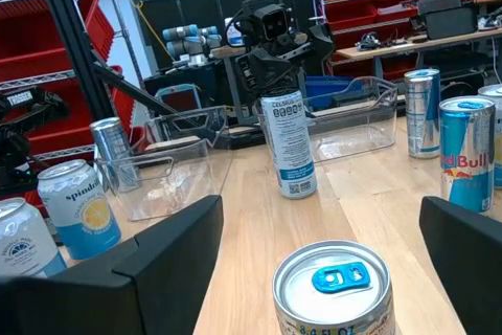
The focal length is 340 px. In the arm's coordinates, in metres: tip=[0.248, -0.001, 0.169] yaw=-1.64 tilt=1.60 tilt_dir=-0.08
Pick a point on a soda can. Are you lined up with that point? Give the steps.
Soda can: pixel (468, 111)
Where the gripper would land, going straight down: below the picture
Offset right in the picture ≈ 0.155 m
Offset up in the picture ≈ 0.224 m
Picture right, in the arm's axes = (cos(yaw), sin(yaw)) = (cos(-1.64), sin(-1.64)) = (-0.069, -0.998)
Picture up, in the arm's axes = (-sin(yaw), cos(yaw)) = (0.998, -0.069)
Move = offset right × picture right + offset up × picture up = 0.155 × (-0.069, -0.998) + 0.224 × (0.998, -0.069) = (0.213, -0.170) m
Target = tip + move = (0.248, -0.001) + (0.213, -0.170) = (0.461, -0.171) m
Length of the move = √(0.213² + (-0.170)²) = 0.273 m
Lined up (within 0.02 m)? 0.273 ≥ 0.02, so no
